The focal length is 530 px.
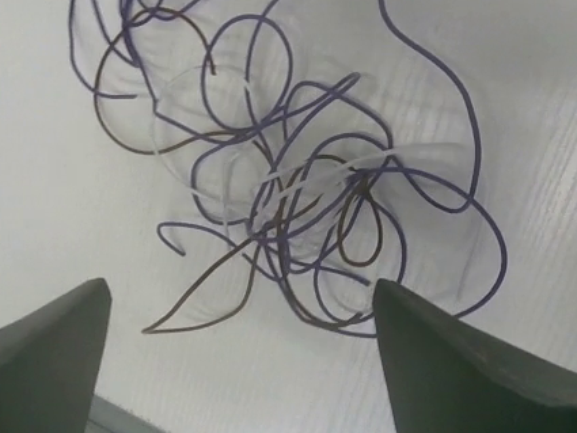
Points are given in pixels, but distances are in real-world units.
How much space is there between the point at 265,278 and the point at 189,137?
0.077 meters

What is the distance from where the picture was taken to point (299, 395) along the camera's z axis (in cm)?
25.6

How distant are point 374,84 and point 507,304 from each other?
104mm

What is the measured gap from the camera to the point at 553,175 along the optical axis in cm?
20.8

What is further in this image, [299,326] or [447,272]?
[299,326]

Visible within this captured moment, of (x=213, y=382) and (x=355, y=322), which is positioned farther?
(x=213, y=382)

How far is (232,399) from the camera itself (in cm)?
26.9

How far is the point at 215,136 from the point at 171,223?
50mm

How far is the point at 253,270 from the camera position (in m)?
0.253

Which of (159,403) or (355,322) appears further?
(159,403)

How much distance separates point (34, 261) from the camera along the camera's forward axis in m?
0.296

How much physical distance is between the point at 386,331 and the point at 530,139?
0.110 meters

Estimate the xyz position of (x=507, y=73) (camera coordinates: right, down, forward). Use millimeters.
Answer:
(81, -53, 207)

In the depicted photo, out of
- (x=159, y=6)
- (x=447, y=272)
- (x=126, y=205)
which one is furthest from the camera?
(x=126, y=205)

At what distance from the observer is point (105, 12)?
0.840 ft

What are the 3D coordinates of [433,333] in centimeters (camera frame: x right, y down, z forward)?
(2.9, 2.3, 10.7)

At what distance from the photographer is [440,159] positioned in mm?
219

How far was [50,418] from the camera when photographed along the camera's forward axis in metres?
0.101

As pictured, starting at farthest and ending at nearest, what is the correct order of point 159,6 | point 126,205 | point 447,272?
point 126,205, point 159,6, point 447,272

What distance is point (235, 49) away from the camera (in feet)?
0.783

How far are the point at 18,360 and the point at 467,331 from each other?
8.4cm

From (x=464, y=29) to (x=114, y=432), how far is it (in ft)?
0.903

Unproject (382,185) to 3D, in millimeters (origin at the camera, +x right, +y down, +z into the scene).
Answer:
(39, -13, 228)
